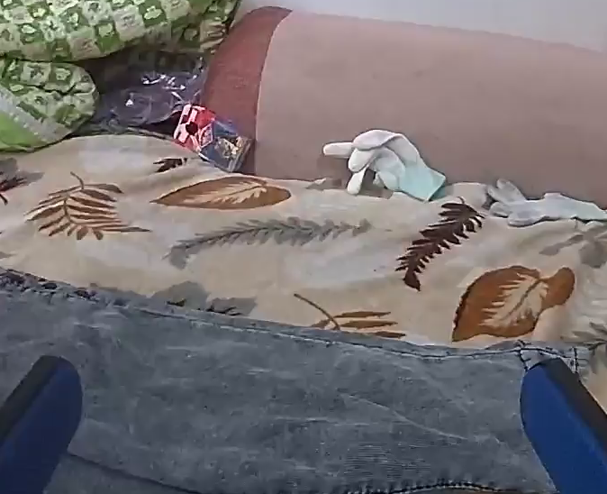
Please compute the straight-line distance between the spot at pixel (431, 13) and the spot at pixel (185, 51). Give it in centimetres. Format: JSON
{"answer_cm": 45.8}

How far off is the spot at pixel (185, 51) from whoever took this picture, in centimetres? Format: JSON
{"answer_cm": 82.6}

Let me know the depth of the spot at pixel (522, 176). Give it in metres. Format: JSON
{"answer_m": 0.738}

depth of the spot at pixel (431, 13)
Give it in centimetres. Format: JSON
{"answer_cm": 93.8}

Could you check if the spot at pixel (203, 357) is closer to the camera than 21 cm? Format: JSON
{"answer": false}

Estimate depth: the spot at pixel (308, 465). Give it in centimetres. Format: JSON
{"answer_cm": 29.1}

